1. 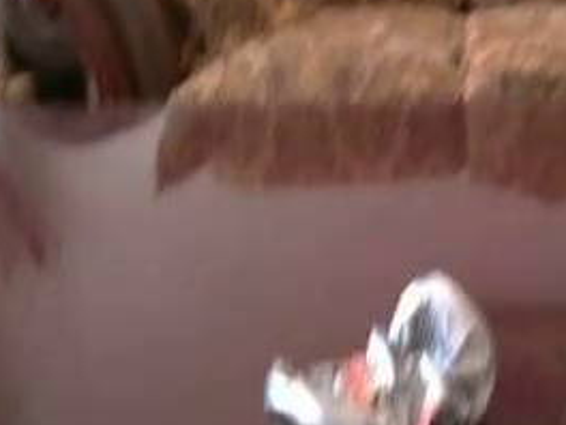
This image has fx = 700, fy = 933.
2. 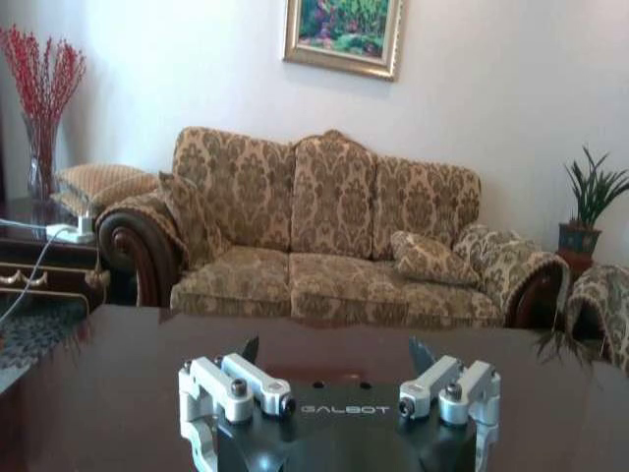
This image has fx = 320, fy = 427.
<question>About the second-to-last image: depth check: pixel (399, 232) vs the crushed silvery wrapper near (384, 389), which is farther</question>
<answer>pixel (399, 232)</answer>
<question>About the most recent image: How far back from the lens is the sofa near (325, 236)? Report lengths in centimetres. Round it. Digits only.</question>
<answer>202</answer>
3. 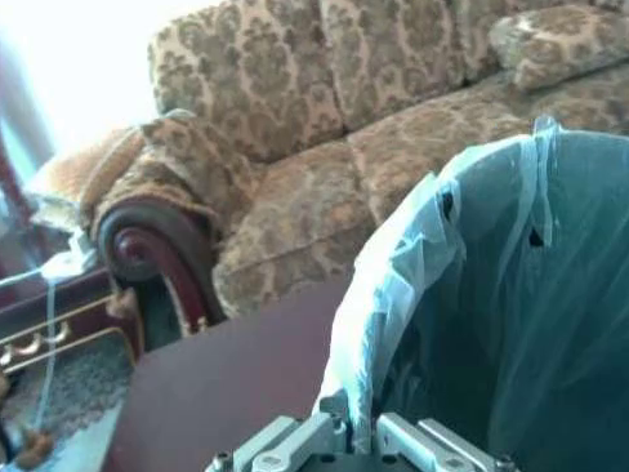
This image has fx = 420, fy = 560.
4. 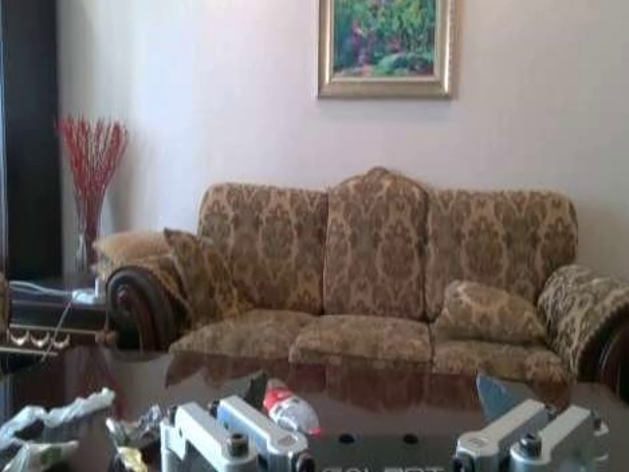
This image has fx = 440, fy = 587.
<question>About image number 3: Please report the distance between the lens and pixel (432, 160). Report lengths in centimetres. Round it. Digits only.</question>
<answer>130</answer>
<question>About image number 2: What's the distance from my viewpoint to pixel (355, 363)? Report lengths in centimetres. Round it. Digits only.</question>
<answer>87</answer>
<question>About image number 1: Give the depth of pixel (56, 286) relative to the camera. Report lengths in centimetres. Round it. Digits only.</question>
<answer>49</answer>
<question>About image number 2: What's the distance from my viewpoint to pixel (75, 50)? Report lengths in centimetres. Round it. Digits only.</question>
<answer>204</answer>
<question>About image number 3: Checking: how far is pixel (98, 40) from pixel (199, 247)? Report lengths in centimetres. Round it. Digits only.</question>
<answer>111</answer>
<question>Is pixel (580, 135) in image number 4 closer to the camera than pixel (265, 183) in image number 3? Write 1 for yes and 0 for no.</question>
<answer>0</answer>
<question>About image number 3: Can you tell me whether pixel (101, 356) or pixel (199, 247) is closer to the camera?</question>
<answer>pixel (199, 247)</answer>
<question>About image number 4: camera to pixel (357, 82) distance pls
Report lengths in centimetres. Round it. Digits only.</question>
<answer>259</answer>
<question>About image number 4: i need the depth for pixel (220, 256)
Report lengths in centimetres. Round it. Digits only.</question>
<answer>226</answer>
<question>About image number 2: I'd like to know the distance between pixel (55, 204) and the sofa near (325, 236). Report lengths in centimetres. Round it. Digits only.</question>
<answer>165</answer>
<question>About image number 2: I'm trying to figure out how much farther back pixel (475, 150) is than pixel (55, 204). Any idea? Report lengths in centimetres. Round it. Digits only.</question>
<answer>48</answer>
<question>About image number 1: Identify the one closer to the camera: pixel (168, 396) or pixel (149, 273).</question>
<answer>pixel (168, 396)</answer>
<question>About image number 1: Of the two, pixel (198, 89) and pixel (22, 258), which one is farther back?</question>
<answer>pixel (198, 89)</answer>
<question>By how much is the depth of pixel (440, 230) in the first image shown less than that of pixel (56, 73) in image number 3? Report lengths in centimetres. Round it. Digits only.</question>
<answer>150</answer>
